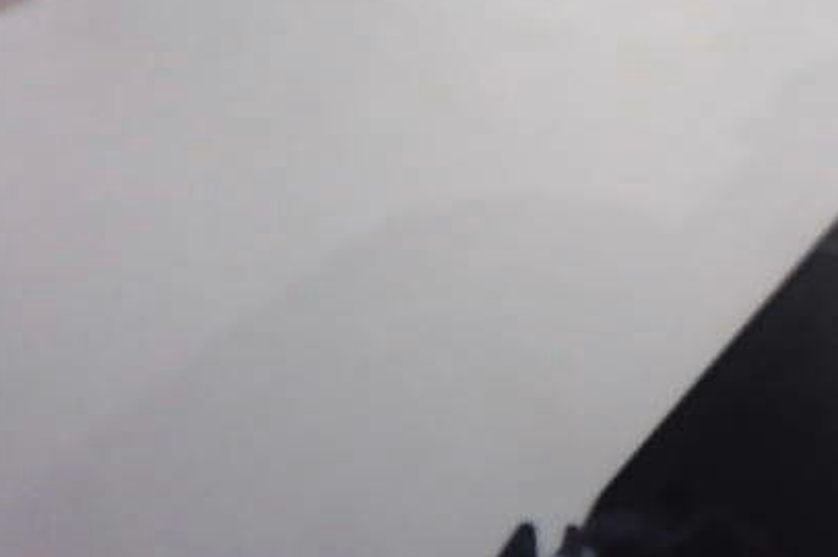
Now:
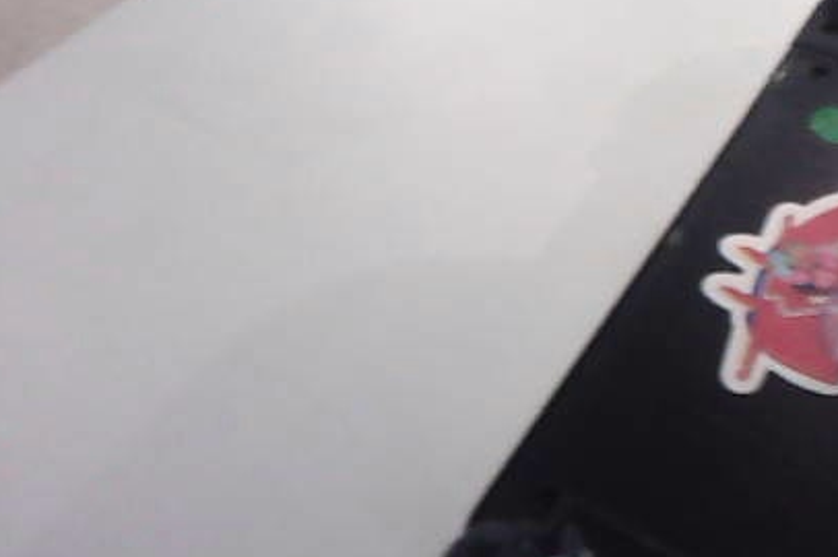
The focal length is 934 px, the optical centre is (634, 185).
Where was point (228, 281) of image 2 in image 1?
[362, 185]
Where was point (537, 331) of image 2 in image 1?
[660, 302]
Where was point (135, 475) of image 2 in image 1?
[246, 363]
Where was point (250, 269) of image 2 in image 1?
[386, 177]
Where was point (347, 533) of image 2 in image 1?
[444, 468]
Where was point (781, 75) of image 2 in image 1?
out of view
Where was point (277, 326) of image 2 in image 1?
[404, 242]
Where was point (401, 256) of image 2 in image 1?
[535, 196]
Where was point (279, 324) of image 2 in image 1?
[406, 240]
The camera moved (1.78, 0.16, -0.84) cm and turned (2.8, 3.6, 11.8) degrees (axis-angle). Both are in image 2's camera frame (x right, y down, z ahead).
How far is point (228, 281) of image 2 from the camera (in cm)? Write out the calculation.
Match in image 1: (362, 185)
Lens distortion: small
Without the rotation = (362, 185) rotated by (-2.8, -3.6, -11.8) degrees = (307, 294)
Shift in x = 307 - 228 = 79 px
Pixels from centre = 307 - 634 = -327 px
Depth = (focal length * move right - pixels from centre * move ahead) / shift = (934 * 1.78 - (-327) * (-0.84)) / 79 = (1662.52 - 274.68) / 79 = 1387.84 / 79 = 17.6 cm
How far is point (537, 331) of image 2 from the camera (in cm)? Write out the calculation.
Match in image 1: (660, 302)
Lens distortion: small
Without the rotation = (660, 302) rotated by (-2.8, -3.6, -11.8) degrees = (630, 346)
Shift in x = 630 - 537 = 93 px
Pixels from centre = 630 - 634 = -4 px
Depth = (focal length * move right - pixels from centre * move ahead) / shift = (934 * 1.78 - (-4) * (-0.84)) / 93 = (1662.52 - 3.36) / 93 = 1659.16 / 93 = 17.8 cm
